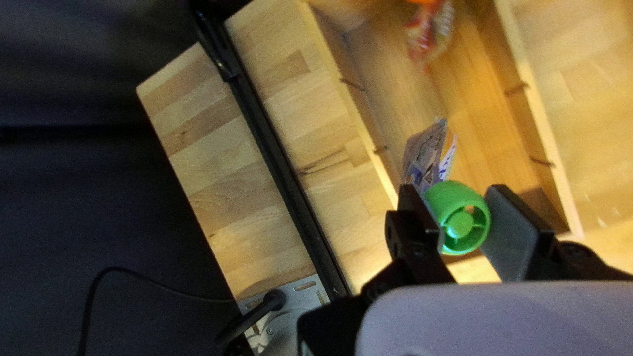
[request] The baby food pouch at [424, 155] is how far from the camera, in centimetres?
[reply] The baby food pouch at [424, 155] is at a depth of 17.7 cm.
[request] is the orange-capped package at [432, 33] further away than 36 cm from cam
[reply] no
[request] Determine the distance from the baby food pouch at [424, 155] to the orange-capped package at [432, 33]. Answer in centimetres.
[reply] Measured point to point, the baby food pouch at [424, 155] and the orange-capped package at [432, 33] are 12.2 cm apart.
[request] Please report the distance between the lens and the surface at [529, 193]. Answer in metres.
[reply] The surface at [529, 193] is at a depth of 0.319 m.
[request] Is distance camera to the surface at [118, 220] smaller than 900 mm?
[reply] yes
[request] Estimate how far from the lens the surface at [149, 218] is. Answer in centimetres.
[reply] The z-distance from the camera to the surface at [149, 218] is 76.1 cm.
